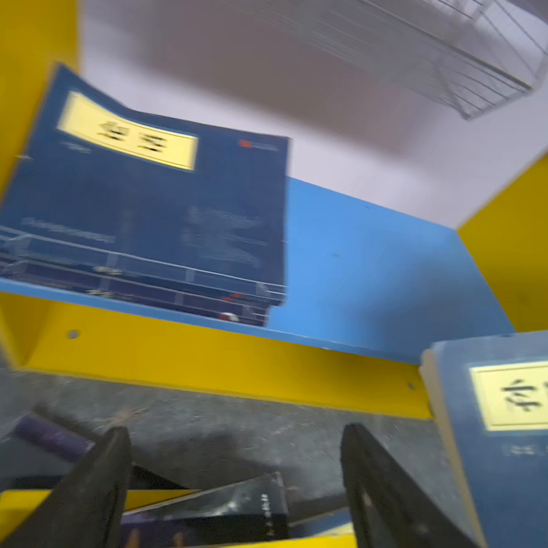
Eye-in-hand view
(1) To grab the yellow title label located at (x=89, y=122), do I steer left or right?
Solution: left
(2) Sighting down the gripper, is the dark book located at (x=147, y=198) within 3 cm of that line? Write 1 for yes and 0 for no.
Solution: 0
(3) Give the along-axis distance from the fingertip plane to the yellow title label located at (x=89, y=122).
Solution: about 18.5 cm
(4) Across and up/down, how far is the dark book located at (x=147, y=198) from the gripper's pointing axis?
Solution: left 5.5 cm, up 3.3 cm
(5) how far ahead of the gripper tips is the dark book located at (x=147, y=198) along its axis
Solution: about 15.4 cm
